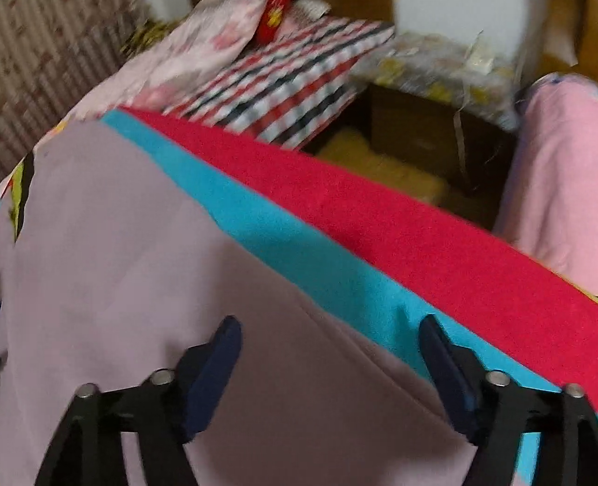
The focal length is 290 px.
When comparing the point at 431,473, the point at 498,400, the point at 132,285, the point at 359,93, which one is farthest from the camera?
the point at 359,93

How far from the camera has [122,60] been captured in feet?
5.323

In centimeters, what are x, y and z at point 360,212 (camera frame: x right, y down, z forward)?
(4.3, -2.1, 19.9)

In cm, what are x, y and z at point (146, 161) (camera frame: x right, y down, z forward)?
(-18.2, -9.5, 29.7)

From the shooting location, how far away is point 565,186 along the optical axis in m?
0.275

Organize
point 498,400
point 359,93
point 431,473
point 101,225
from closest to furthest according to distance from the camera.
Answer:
point 498,400 < point 431,473 < point 101,225 < point 359,93

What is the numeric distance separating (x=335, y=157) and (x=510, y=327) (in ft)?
3.324

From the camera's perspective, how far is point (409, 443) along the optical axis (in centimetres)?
10.7

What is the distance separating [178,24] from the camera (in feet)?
4.930

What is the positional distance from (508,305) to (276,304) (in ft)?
0.466

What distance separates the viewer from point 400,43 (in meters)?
0.827

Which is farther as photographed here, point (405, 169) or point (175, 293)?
point (405, 169)

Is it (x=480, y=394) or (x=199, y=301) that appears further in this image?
(x=199, y=301)

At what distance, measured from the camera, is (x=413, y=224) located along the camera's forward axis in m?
0.185

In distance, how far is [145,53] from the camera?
1.133 metres

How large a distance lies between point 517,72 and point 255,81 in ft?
2.901

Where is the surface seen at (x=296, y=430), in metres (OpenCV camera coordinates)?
(-0.004, 0.095, 0.124)

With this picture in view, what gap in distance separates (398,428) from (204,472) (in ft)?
0.361

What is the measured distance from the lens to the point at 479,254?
0.162m

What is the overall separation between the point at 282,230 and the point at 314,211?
27 millimetres

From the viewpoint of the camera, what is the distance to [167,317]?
17.7cm

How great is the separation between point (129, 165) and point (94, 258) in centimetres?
13.2
